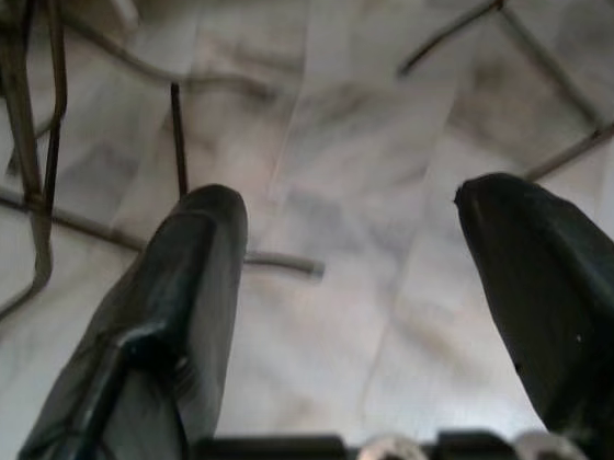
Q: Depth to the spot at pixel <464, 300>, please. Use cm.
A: I'd say 78 centimetres.
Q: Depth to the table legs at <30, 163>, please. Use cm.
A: I'd say 61 centimetres.
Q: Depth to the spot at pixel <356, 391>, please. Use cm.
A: I'd say 73 centimetres.
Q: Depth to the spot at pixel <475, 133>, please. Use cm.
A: I'd say 96 centimetres.
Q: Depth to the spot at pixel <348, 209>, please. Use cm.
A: I'd say 91 centimetres.
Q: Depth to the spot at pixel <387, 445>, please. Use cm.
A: I'd say 8 centimetres.
